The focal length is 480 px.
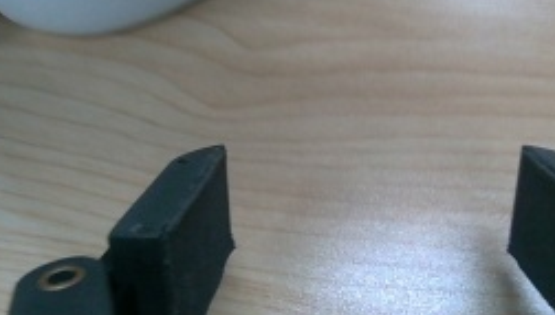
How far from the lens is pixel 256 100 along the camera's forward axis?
0.474ft

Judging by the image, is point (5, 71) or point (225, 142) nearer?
point (225, 142)

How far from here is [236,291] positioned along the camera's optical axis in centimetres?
11.5

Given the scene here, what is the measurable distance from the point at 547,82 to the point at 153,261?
12.1 cm

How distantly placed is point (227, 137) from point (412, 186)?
0.054 meters

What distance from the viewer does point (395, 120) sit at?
5.24 inches

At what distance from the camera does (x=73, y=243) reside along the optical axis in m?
0.129

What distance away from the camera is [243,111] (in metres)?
0.143

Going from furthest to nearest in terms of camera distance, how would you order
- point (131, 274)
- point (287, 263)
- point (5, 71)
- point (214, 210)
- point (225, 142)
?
point (5, 71) > point (225, 142) > point (287, 263) > point (214, 210) > point (131, 274)

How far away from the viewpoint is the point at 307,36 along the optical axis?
15.5cm

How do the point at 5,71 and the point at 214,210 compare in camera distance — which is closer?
the point at 214,210

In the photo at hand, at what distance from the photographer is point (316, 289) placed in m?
0.112

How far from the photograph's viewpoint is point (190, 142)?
140 millimetres

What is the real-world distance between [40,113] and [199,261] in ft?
0.329

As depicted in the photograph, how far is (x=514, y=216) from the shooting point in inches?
3.67

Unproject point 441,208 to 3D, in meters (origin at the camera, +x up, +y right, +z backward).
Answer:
(-0.013, 0.041, -0.117)

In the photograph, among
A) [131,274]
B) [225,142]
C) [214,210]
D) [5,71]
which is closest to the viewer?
[131,274]

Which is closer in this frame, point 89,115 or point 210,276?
point 210,276

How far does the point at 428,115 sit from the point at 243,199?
5.6 cm

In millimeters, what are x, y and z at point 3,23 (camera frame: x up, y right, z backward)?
(48, -97, -181)

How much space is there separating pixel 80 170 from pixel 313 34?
8.1cm

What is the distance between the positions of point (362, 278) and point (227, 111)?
6.3 centimetres

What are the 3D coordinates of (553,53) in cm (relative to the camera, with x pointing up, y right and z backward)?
(3.2, 8.4, -13.7)
